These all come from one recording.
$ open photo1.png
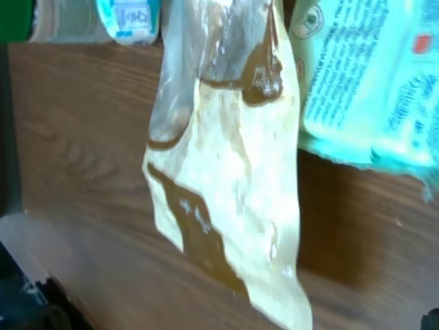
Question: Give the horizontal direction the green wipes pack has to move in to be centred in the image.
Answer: left

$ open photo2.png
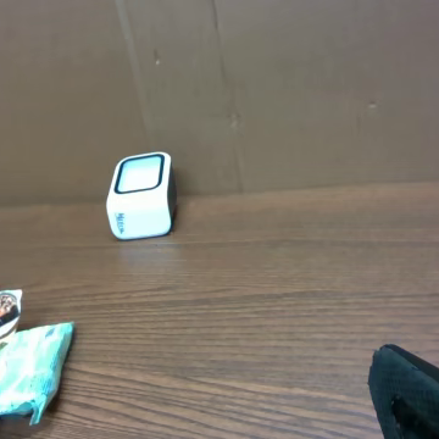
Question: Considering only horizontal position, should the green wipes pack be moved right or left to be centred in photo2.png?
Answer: right

